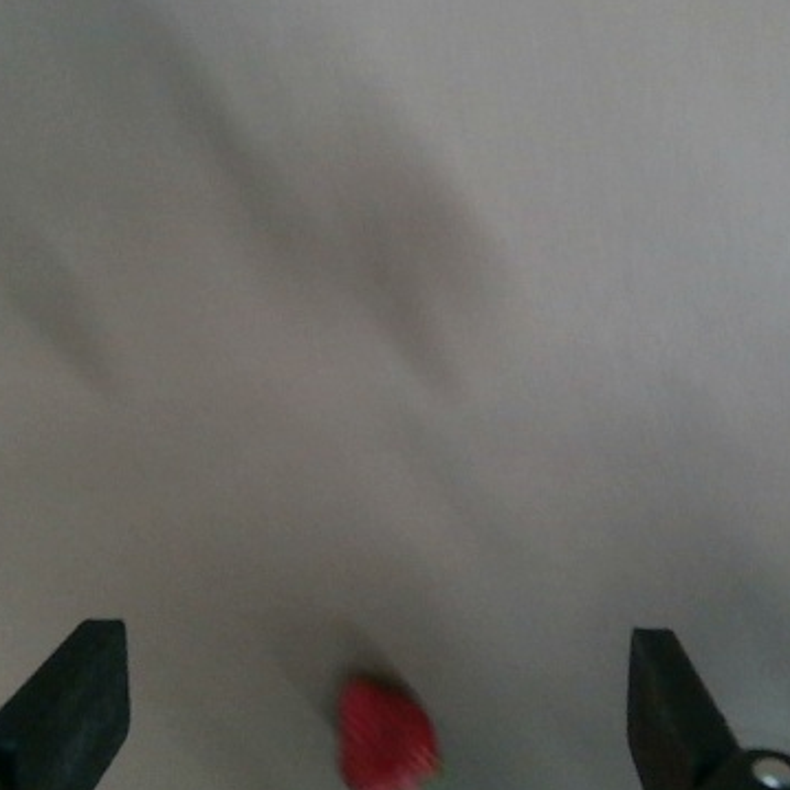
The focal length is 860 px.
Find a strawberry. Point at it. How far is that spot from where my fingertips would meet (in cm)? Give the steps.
Where the fingertips would meet: pixel (380, 675), depth ≈ 16.4 cm
Strawberry: pixel (383, 738), depth ≈ 25.8 cm
Ahead = object depth - fingertip depth = 25.8 - 16.4 = 9.4 cm
Right of the fingertips ≈ -0.5 cm
Down from the fingertips ≈ 5.5 cm
Distance = √(ahead² + right² + down²) = √(9.4² + (-0.5)² + 5.5²) = 10.9 cm
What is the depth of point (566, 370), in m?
0.24
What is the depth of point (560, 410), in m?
0.24
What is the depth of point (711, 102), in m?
0.22
